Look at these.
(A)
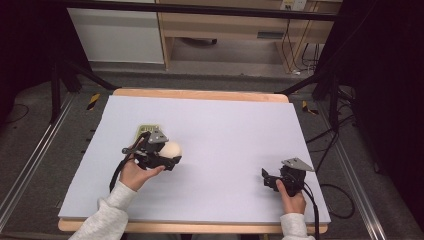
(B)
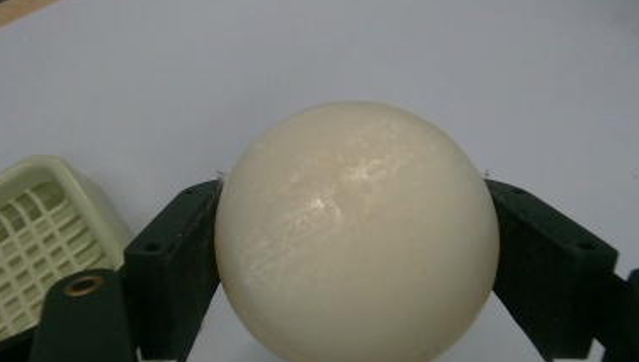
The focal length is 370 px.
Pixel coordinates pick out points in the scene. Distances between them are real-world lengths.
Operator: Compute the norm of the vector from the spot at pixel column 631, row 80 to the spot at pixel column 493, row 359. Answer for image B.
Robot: around 0.210m
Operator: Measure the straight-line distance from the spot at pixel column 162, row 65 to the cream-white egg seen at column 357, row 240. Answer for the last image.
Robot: around 0.243m
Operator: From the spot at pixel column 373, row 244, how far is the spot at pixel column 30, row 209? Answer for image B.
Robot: around 0.203m
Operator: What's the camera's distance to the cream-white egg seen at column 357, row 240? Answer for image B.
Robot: around 0.071m
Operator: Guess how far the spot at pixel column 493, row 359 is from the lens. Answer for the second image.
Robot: around 0.169m
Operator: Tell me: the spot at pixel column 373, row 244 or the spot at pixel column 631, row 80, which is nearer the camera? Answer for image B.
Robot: the spot at pixel column 373, row 244
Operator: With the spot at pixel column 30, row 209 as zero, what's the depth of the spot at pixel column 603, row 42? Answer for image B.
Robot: around 0.073m
